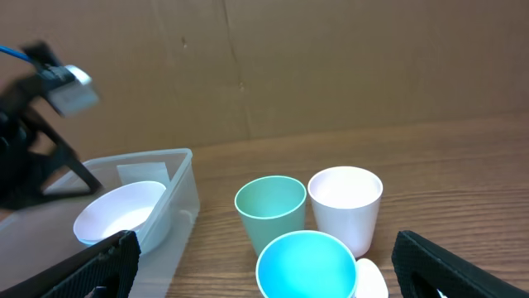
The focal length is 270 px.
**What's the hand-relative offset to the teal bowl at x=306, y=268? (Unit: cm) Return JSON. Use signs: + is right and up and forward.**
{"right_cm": 3.9, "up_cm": -12.9, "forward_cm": 10.3}

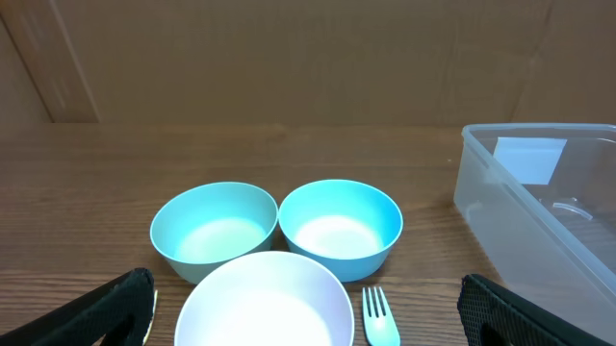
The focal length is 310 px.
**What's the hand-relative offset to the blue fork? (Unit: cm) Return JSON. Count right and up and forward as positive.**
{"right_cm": 5.7, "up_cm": -14.7, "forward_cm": 9.8}

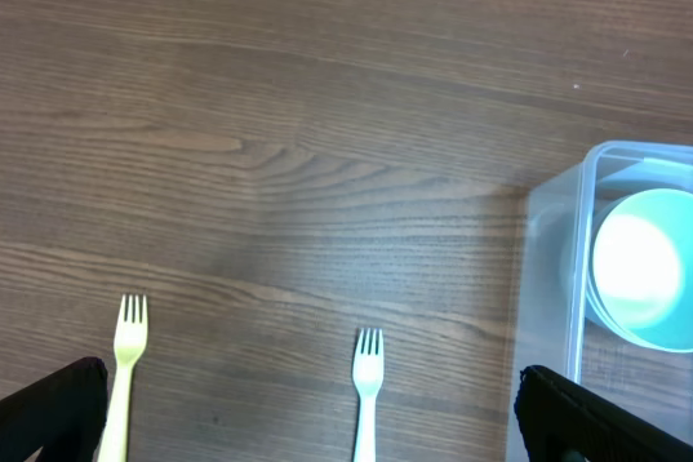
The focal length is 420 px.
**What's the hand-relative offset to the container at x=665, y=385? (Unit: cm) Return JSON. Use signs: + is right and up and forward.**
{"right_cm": 30.4, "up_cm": -20.6, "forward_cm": 19.4}

